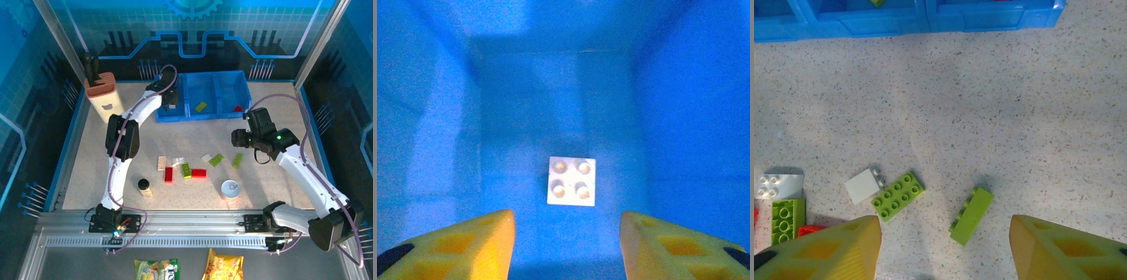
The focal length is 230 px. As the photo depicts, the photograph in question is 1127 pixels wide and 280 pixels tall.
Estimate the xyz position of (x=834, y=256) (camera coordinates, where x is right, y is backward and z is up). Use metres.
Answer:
(-0.029, -0.061, -0.031)

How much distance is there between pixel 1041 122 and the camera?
282mm

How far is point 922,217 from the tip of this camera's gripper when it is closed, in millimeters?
200

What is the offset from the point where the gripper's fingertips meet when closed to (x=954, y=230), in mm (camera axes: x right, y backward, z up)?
(13, -152, -60)

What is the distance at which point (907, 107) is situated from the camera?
31.0 centimetres

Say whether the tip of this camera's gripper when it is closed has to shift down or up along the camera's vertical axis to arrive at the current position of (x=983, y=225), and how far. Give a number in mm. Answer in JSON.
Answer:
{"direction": "down", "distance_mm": 65}

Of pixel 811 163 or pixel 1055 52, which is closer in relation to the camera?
pixel 1055 52

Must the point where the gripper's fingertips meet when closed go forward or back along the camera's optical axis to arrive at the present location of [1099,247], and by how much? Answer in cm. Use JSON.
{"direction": "back", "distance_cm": 2.9}

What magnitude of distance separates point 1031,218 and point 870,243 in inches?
2.35

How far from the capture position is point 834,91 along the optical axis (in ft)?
1.079

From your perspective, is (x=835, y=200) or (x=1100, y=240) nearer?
(x=1100, y=240)

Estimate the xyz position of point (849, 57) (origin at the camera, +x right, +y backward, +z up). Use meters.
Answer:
(-0.135, -0.335, 0.124)

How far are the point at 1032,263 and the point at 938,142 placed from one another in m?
0.229

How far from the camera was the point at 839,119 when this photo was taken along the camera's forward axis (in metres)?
0.320

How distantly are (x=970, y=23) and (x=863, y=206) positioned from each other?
26.7 cm

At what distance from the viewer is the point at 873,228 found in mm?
85

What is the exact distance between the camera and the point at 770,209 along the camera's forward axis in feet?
1.023

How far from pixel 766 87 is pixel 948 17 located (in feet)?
0.969

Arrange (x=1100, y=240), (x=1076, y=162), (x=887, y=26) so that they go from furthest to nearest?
(x=887, y=26)
(x=1076, y=162)
(x=1100, y=240)

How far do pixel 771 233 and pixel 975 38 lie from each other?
1.201ft

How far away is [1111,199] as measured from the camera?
258mm

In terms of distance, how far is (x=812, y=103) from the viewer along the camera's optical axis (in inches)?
13.02

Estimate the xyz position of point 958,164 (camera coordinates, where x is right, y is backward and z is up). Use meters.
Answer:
(0.022, -0.288, -0.028)

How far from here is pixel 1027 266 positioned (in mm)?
78

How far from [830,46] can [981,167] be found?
28.7 cm

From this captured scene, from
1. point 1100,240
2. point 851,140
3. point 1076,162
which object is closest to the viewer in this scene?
point 1100,240

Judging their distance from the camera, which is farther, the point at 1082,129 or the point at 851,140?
the point at 851,140
